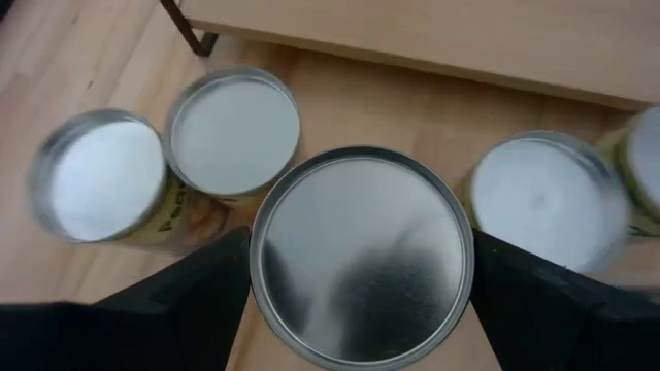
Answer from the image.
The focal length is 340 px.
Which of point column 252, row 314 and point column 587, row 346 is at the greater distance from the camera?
Point column 252, row 314
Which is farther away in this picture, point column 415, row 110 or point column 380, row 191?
Point column 415, row 110
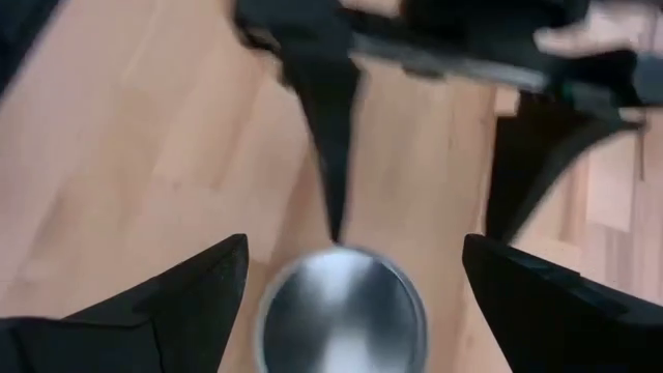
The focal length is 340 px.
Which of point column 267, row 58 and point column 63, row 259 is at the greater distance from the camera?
Point column 267, row 58
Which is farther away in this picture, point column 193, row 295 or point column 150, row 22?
Point column 150, row 22
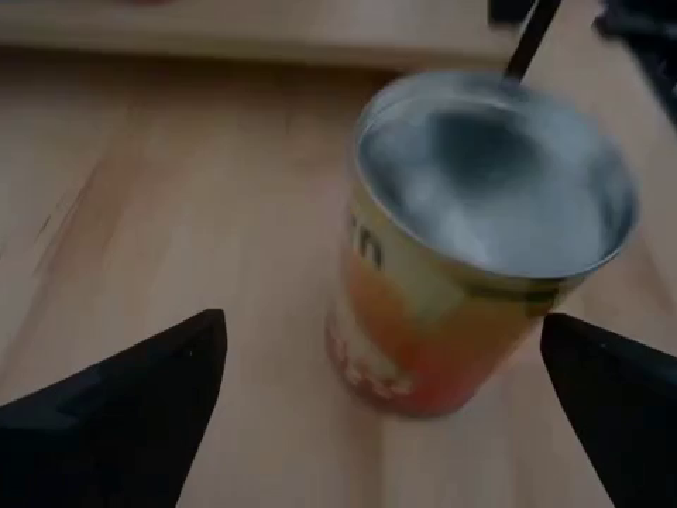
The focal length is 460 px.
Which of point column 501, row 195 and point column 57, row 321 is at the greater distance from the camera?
Point column 57, row 321
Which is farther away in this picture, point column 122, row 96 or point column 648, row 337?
Point column 122, row 96
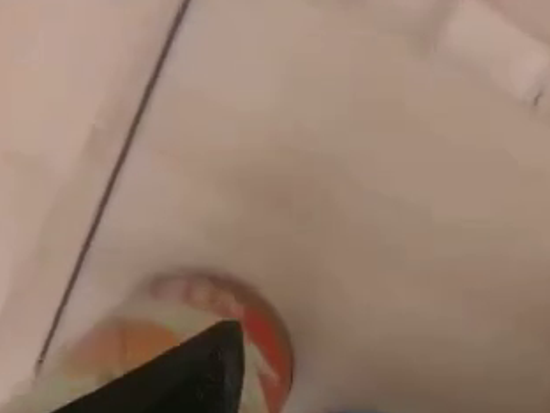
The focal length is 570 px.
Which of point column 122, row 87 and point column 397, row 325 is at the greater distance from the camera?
Point column 122, row 87
